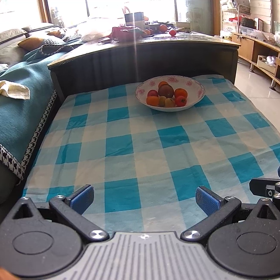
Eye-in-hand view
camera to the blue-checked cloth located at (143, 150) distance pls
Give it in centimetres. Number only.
29.6

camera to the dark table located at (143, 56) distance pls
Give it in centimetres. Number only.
42.4

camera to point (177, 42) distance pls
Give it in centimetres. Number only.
39.0

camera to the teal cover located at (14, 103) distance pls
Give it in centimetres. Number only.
27.4

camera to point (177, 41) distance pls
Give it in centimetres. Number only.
38.8

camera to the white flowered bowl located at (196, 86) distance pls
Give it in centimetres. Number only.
39.9

